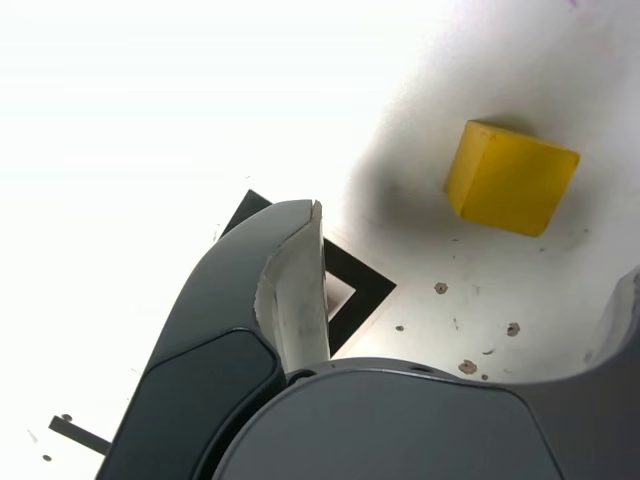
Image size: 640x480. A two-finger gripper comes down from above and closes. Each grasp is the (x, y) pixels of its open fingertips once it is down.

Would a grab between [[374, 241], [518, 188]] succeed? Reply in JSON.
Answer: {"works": false, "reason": "finger_hits_object"}

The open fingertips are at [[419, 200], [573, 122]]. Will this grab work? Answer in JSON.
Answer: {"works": true}

